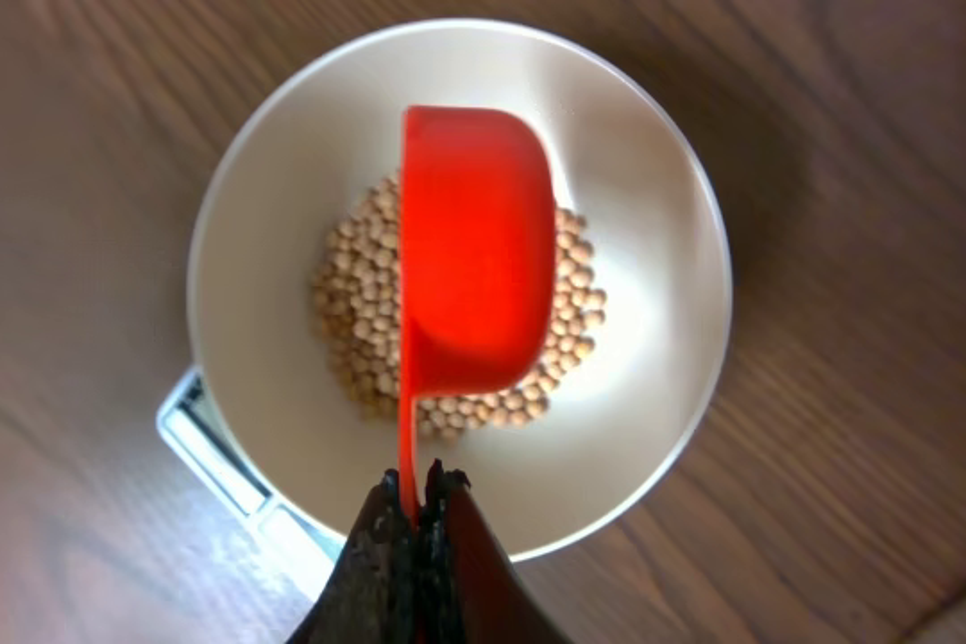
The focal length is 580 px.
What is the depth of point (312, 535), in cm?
27.9
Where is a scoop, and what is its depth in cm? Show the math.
Location: (476, 197)
Endpoints: (402, 314), (548, 315)
Apparent size = sqrt((548 - 402)^2 + (315 - 314)^2) = 146 px
Actual size ≈ 2.4 cm
Distance = focal length * actual size / apparent size = 580 * 2.4 / 146 = 9.5 cm
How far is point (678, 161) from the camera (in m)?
0.163
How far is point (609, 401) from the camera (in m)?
0.206
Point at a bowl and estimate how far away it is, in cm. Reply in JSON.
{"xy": [560, 473], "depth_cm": 19.6}
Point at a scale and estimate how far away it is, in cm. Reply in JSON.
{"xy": [303, 548], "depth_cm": 28.2}
